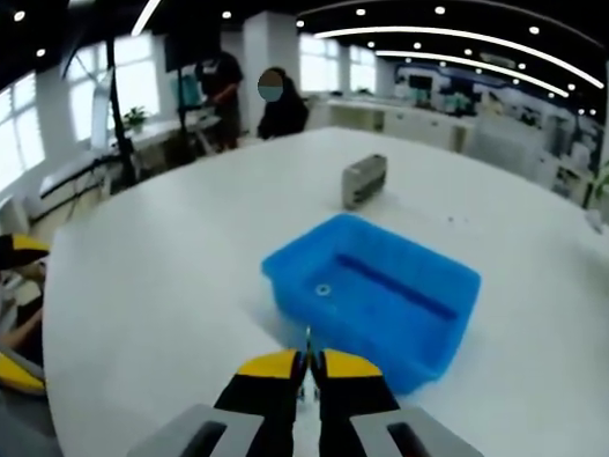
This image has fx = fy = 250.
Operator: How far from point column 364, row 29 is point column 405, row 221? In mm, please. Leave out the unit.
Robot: 5056
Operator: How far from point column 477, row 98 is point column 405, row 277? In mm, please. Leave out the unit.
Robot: 5167
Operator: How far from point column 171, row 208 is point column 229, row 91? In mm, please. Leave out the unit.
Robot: 2108
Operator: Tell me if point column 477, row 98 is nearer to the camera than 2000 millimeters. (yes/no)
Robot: No
